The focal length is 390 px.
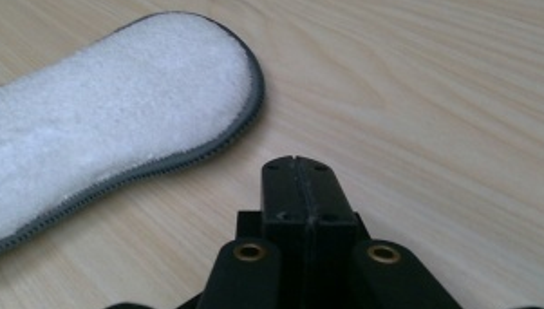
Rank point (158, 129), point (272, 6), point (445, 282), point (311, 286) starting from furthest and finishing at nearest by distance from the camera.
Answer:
point (272, 6)
point (158, 129)
point (445, 282)
point (311, 286)

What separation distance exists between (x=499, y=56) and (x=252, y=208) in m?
0.134

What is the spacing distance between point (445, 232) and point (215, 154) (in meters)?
0.094

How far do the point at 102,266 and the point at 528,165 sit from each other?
0.168 meters

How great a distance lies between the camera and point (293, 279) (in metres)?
0.077

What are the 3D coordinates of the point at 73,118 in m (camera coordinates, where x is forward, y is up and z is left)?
(0.163, 0.015, 0.085)

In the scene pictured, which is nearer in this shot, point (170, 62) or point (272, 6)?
point (170, 62)

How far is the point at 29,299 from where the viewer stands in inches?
5.58

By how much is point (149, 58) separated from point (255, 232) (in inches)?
4.87

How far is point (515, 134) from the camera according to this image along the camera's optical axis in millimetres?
162

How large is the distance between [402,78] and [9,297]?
0.186m

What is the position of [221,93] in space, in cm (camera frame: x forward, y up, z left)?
(16.7, 2.6, 2.2)

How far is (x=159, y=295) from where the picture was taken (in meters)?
0.139

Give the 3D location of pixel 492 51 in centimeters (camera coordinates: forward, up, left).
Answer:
(18.6, 4.8, -10.2)

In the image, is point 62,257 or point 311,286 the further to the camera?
point 62,257

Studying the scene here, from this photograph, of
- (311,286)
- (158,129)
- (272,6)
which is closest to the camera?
(311,286)

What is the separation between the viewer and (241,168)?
16.4 cm

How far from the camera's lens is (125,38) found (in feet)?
0.627

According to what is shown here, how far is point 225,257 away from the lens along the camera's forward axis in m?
0.068

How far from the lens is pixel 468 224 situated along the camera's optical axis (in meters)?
0.144

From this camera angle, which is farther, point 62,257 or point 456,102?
point 456,102

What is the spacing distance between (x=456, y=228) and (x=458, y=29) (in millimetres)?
105

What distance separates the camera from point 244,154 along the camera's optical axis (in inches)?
6.61
